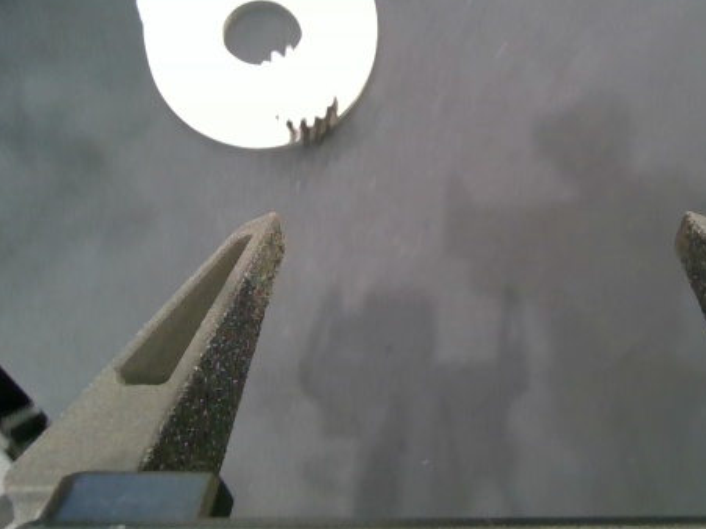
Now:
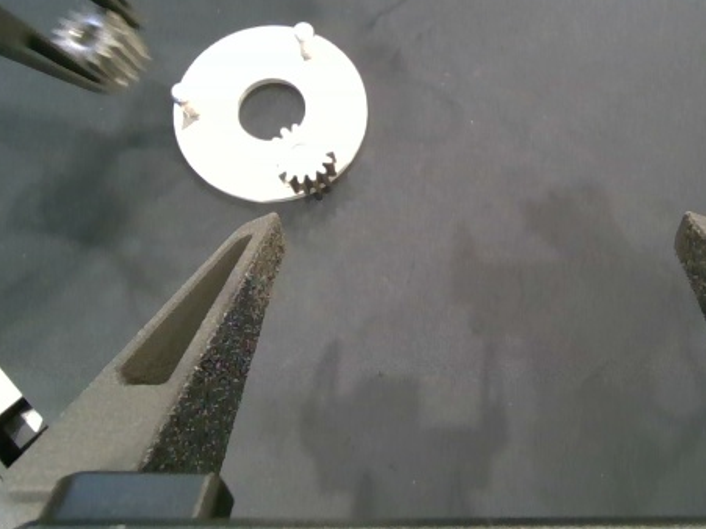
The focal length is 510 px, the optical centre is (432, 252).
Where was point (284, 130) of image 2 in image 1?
[275, 54]
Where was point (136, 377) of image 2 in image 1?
on the gripper
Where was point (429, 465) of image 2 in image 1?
[443, 445]
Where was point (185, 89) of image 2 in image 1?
[157, 5]
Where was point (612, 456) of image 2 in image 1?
[644, 439]
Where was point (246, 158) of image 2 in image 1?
[235, 98]
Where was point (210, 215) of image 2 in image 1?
[193, 160]
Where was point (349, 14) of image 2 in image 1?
out of view
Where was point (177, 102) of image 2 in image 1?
[148, 23]
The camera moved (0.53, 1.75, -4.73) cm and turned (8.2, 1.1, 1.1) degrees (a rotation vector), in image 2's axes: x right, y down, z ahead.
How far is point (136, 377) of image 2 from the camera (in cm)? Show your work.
Match in image 1: it moves with the camera, so can't triangulate
Depth ≈ 8.1 cm
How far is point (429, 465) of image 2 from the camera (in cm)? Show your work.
Match in image 1: (443, 445)
Lens distortion: small
Without the rotation = (443, 445) rotated by (-8.2, -1.1, -1.1) degrees = (438, 534)
Parallax in y = 534 - 465 = 69 px
Pixels from centre = 534 - 252 = 282 px
Depth = (focal length * move down - pixels from centre * move ahead) / parallax = (510 * 1.75 - 282 * (-4.73)) / 69 = (892.5 - (-1333.86)) / 69 = 2226.36 / 69 = 32.3 cm
